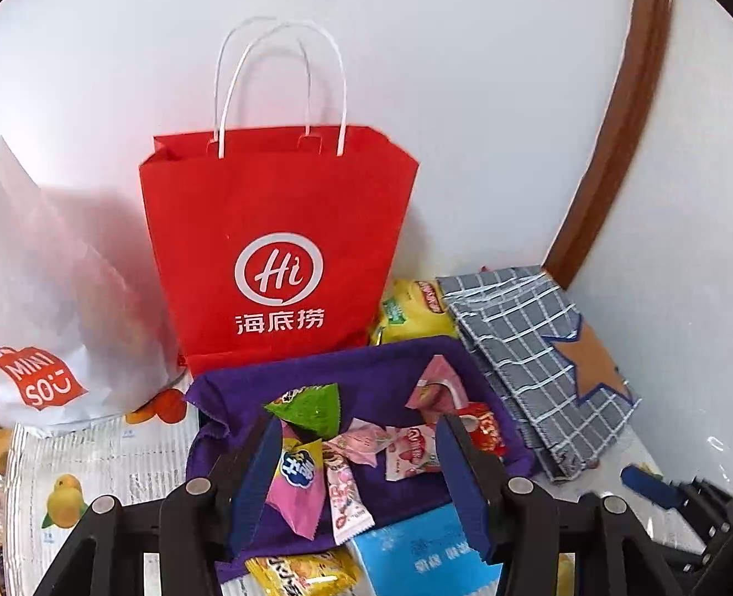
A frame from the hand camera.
**So how far away from us is the surface at (294,468) in this picture?
Options: 0.122 m | 0.246 m**
0.246 m

**Distance of the surface at (137,268) from camera < 0.16 m?
Options: Yes | No**
No

**Quick one: the surface at (586,210) or the surface at (289,517), which is farther out from the camera?
Options: the surface at (289,517) | the surface at (586,210)**
the surface at (586,210)

**Which is the more faraway one, the surface at (466,456) or the surface at (243,166)?
Options: the surface at (243,166) | the surface at (466,456)**
the surface at (243,166)

**What's the depth to the surface at (472,84)?
Options: 0.354 m | 0.548 m**
0.354 m

**Judging from the image, how far is the surface at (289,517) from the surface at (466,456)?
Options: 1.861 m | 0.891 m | 0.427 m | 0.204 m**
0.204 m

**How much distance lies between the surface at (243,166) and the surface at (294,468), point to point?
Options: 0.152 m | 0.241 m**
0.241 m

